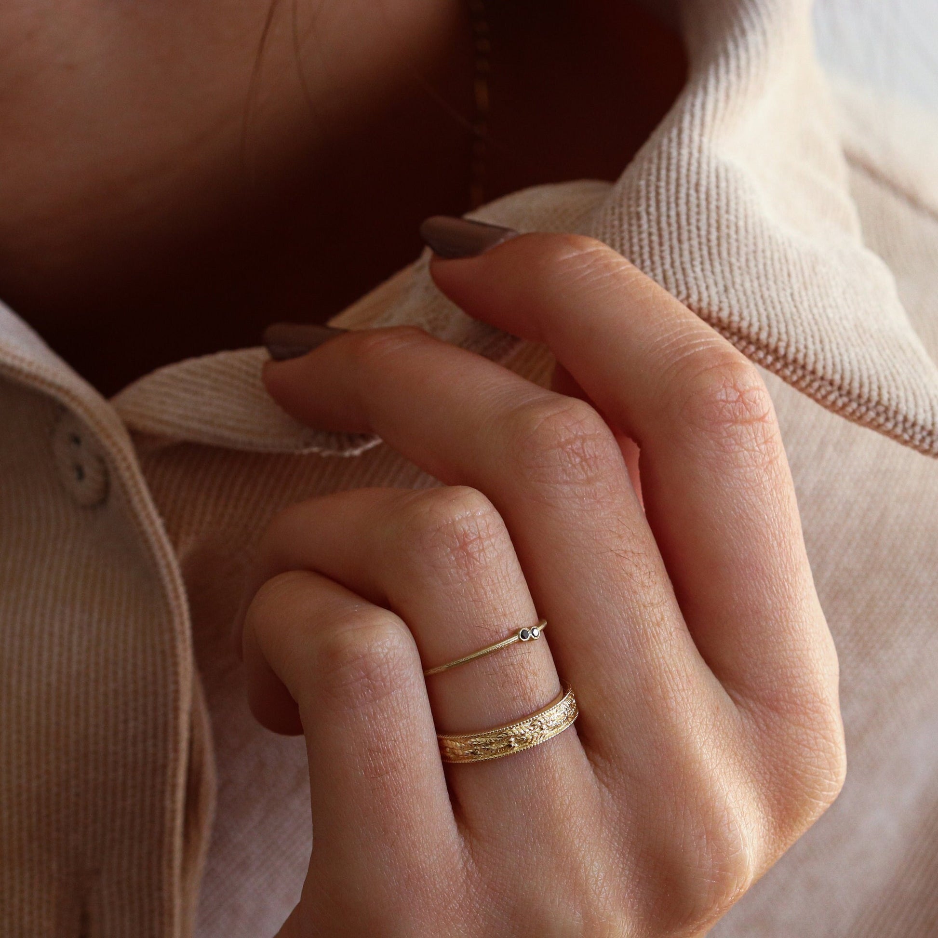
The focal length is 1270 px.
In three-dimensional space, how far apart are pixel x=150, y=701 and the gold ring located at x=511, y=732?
7.2 cm
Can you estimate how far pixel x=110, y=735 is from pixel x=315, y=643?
6.1 cm
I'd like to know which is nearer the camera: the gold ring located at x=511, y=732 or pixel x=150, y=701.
the gold ring located at x=511, y=732
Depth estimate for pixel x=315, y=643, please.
16.9 cm
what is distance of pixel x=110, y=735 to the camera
21.0 cm
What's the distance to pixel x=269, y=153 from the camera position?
24.1 cm
